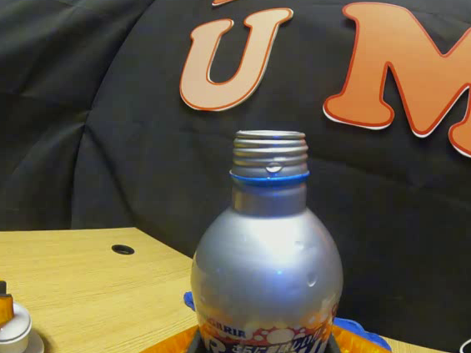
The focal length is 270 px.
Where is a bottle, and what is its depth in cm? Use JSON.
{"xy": [268, 279], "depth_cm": 8.1}
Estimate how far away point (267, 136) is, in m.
0.083
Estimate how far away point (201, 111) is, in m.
0.550
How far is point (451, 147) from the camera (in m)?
0.322
